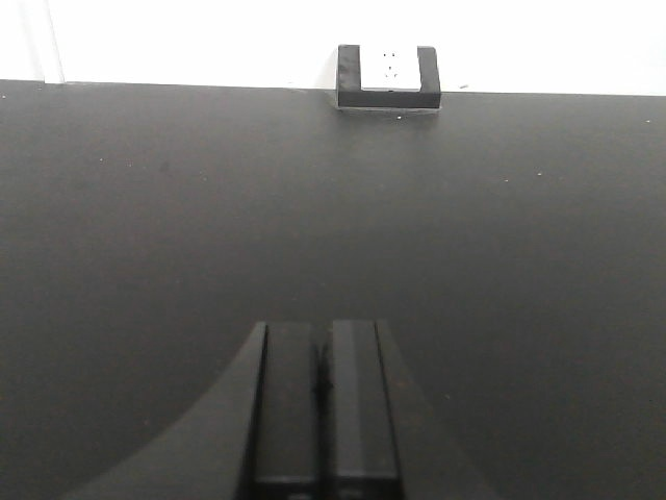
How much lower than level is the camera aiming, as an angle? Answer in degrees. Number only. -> 34
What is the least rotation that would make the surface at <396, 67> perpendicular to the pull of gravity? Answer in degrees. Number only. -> 31
